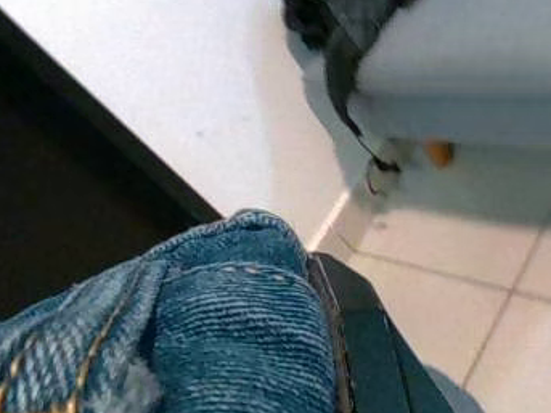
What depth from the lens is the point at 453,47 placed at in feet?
3.017

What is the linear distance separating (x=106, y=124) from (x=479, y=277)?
2.146 ft

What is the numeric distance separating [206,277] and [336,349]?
18mm

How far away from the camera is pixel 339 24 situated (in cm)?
103.8

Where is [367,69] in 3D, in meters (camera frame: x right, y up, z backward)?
(0.144, 0.218, -1.040)

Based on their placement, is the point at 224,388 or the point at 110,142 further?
the point at 110,142

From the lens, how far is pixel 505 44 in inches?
34.14

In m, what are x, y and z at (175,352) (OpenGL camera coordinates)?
(-0.011, -0.016, -0.071)

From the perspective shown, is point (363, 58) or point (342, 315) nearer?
point (342, 315)

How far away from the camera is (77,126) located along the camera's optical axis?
990mm

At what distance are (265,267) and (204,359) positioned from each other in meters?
0.018

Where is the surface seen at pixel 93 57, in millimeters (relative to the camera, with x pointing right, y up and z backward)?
(-271, 223, -953)

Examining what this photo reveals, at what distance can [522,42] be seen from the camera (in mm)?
852

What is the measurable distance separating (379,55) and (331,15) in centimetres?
10.7

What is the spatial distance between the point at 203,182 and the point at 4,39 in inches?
15.25

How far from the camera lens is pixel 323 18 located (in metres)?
1.071

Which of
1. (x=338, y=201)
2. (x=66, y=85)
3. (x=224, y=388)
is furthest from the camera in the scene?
(x=338, y=201)

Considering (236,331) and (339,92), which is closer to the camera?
(236,331)

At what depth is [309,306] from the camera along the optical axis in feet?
0.263

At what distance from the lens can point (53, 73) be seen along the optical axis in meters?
0.904

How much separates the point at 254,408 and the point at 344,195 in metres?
1.229

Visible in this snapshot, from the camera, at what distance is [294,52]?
1.169 meters

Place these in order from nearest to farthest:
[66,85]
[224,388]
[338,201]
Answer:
[224,388] < [66,85] < [338,201]
